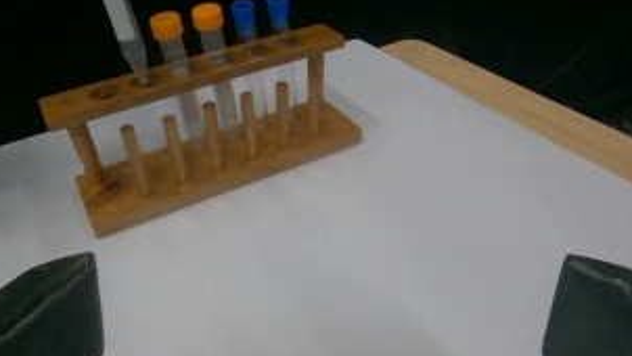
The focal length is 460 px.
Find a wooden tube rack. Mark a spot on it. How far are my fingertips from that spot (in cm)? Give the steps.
Where the fingertips would meet: pixel (311, 271), depth ≈ 11.2 cm
Wooden tube rack: pixel (132, 189), depth ≈ 35.7 cm
Ahead = object depth - fingertip depth = 35.7 - 11.2 = 24.5 cm
Right of the fingertips ≈ -12.1 cm
Down from the fingertips ≈ -5.0 cm
Distance = sqrt(ahead^2 + right^2 + down^2) = sqrt(24.5^2 + (-12.1)^2 + (-5.0)^2) = 27.8 cm
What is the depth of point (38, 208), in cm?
37.1
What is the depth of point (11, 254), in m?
0.34
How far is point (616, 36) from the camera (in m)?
1.24
